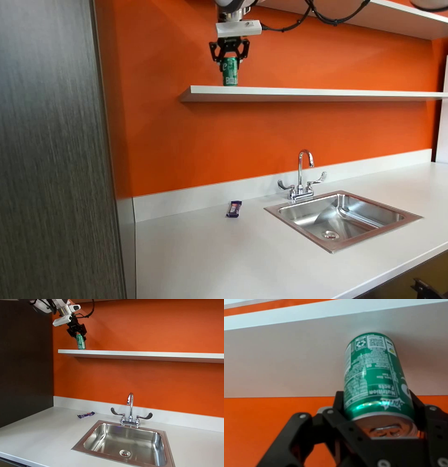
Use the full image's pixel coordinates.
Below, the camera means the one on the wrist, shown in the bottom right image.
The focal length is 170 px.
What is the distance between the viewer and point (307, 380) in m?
0.307

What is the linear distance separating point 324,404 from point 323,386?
5.3 cm

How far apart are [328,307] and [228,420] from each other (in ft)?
1.206

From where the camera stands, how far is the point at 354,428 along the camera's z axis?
0.097 meters

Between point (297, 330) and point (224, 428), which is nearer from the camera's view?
point (297, 330)

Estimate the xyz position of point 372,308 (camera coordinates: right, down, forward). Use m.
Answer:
(0.035, -0.071, 0.163)

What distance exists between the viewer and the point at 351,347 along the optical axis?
0.175m

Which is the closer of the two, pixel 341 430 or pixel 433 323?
pixel 341 430

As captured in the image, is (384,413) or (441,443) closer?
(441,443)

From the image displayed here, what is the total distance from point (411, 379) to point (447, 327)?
0.111 m

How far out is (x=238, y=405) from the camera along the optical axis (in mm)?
418

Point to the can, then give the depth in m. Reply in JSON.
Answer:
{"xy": [377, 373], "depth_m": 0.132}

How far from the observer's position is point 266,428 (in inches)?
14.34

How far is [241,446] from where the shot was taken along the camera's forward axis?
0.357 metres

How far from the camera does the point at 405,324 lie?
0.173 metres

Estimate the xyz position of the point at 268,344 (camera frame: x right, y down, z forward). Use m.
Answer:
(-0.088, -0.050, 0.226)

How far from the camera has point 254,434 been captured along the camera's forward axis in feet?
1.195

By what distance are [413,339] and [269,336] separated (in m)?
0.169
